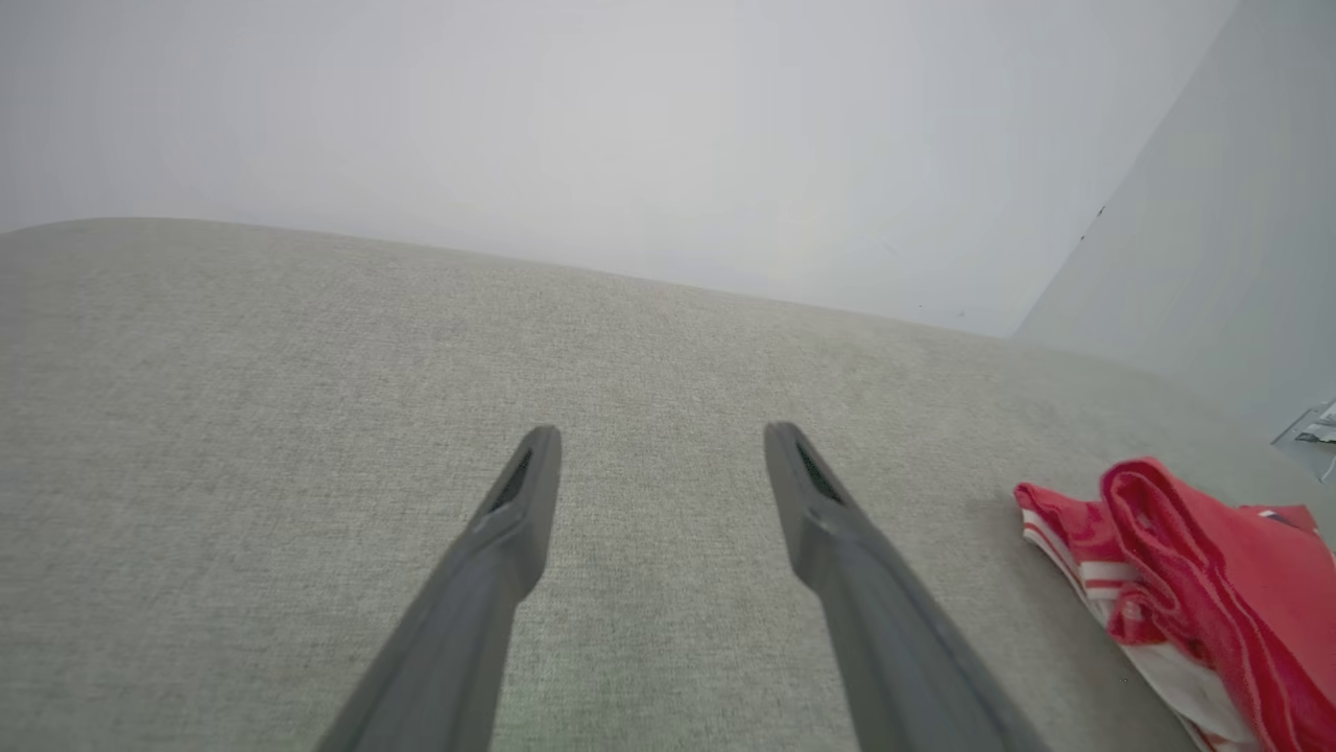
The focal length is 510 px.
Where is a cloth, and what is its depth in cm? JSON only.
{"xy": [1198, 576], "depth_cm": 17.6}
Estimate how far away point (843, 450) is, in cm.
26.4
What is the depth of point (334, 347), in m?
0.252
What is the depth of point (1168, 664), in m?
0.185
